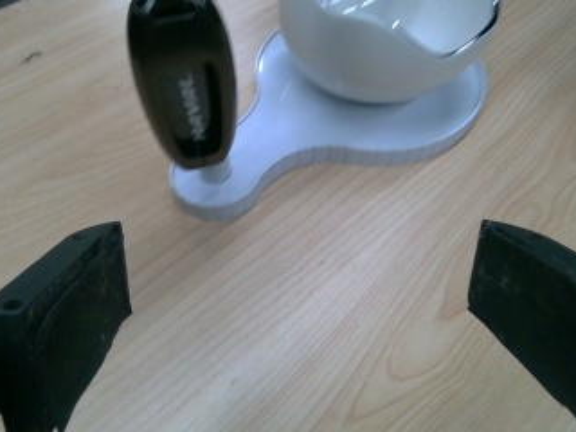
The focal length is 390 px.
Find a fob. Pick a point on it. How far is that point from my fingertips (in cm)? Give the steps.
Where the fingertips would meet: pixel (289, 242), depth ≈ 11.4 cm
Fob: pixel (180, 85), depth ≈ 15.8 cm
Ahead = object depth - fingertip depth = 15.8 - 11.4 = 4.4 cm
Right of the fingertips ≈ -4.0 cm
Down from the fingertips ≈ -6.0 cm
Total distance = √(ahead² + right² + down²) = √(4.4² + (-4.0)² + (-6.0)²) = 8.4 cm
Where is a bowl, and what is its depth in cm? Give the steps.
Pixel: (387, 45)
Edge pixels: (292, 51), (479, 51)
Apparent size = 479 - 292 = 187 px
Actual size ≈ 10.8 cm
Distance = focal length × actual size / apparent size = 390 × 10.8 / 187 = 22.5 cm
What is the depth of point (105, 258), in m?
0.08
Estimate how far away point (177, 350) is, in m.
0.20
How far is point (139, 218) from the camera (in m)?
0.25
